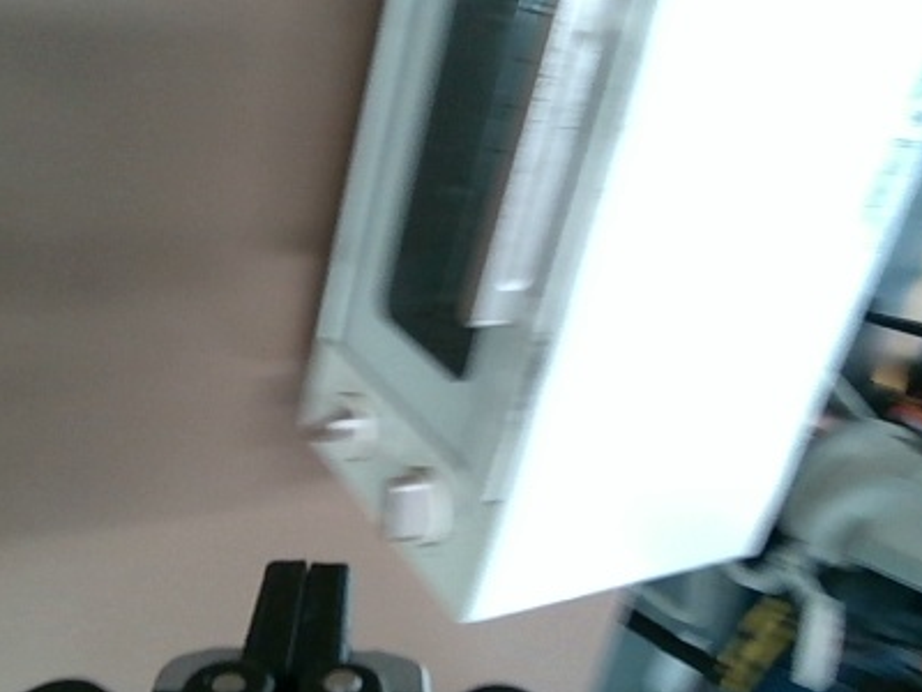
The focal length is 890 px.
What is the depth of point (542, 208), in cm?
33.5
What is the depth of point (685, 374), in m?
0.402
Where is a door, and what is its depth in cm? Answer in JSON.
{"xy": [471, 130], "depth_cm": 41.0}
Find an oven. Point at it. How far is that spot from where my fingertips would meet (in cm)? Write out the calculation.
Where the fingertips would meet: pixel (320, 597), depth: about 15.5 cm
Oven: pixel (734, 178), depth: about 36.3 cm
Ahead = object depth - fingertip depth = 36.3 - 15.5 = 20.8 cm
Right of the fingertips: about 15.6 cm
Down from the fingertips: about -10.0 cm
Straight-line distance = sqrt(ahead^2 + right^2 + down^2) = sqrt(20.8^2 + 15.6^2 + (-10.0)^2) = 27.9 cm
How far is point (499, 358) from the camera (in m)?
0.377
